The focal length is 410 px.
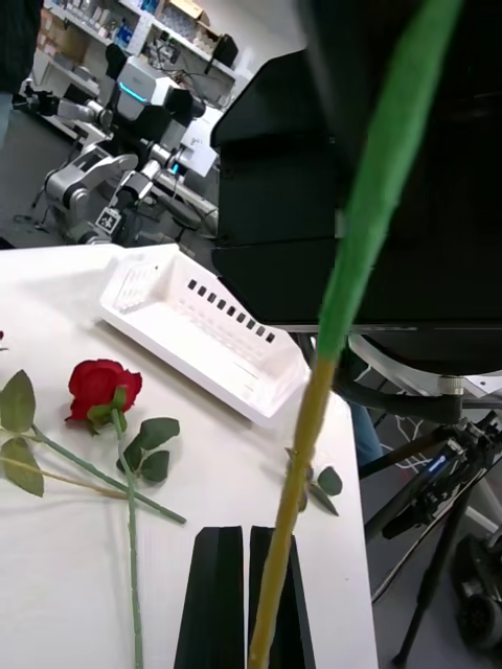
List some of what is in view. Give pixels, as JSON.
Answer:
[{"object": "stem", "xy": [314, 419]}]

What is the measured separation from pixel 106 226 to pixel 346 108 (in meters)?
1.950

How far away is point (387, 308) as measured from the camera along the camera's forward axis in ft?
0.296

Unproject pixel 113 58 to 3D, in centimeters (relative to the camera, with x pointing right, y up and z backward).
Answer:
(-64.6, 132.7, -194.1)

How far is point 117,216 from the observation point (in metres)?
1.841

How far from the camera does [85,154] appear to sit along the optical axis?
1.974 metres

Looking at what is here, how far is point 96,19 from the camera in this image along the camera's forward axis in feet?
16.728

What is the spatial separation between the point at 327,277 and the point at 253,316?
21mm

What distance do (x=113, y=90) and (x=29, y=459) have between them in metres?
2.127

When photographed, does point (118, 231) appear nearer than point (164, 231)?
Yes

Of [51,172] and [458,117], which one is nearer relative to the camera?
[458,117]

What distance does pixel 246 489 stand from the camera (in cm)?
52.6

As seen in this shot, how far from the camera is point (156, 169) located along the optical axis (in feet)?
6.651

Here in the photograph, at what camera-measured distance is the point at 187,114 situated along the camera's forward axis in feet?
6.362

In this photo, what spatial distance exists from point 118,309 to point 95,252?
0.261 metres

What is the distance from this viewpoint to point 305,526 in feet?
1.745

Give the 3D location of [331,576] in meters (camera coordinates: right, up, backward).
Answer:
(0.097, -0.287, -0.481)

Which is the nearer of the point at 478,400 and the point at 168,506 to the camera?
the point at 478,400
